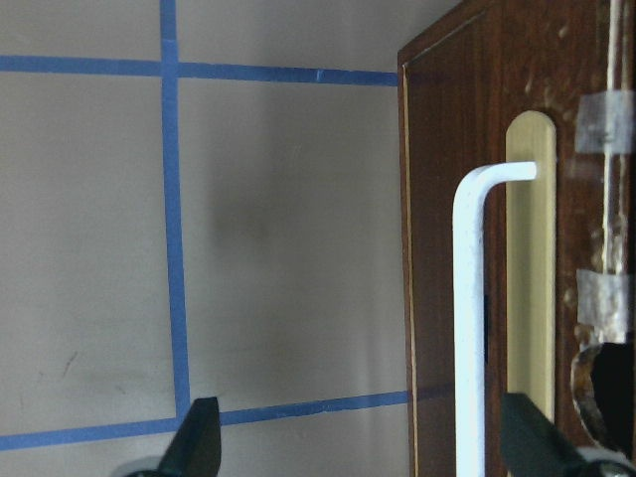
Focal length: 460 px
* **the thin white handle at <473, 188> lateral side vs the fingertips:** Right
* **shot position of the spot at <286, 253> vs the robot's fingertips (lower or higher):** Higher
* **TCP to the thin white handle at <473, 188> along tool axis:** 4 centimeters
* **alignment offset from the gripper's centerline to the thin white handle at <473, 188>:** 5 centimeters right / 8 centimeters up
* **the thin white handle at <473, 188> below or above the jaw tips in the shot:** Above
